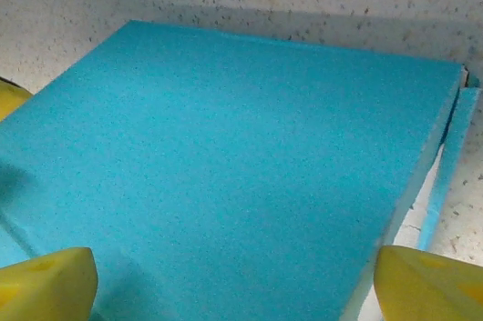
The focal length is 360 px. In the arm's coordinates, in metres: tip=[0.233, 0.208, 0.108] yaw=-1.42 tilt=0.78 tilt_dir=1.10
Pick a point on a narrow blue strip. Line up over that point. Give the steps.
Narrow blue strip: pixel (469, 95)
Where the gripper would land: (234, 265)
Gap right in the image: about 0.043 m
Gap up in the image: about 0.046 m
Image right, in the arm's axes = (cos(yaw), sin(yaw)) = (cos(-1.42), sin(-1.42)) = (0.150, -0.989)
Image up, in the arm's axes = (-sin(yaw), cos(yaw)) = (0.989, 0.150)
Move = gap right * image right + gap up * image up = 0.043 * (0.150, -0.989) + 0.046 * (0.989, 0.150) = (0.052, -0.036) m
New position = tip + move = (0.233, 0.208) + (0.052, -0.036) = (0.285, 0.172) m
Length of the move = sqrt(0.052^2 + (-0.036)^2) = 0.063 m
Already lined up (within 0.02 m)? 0.063 >= 0.02, so no
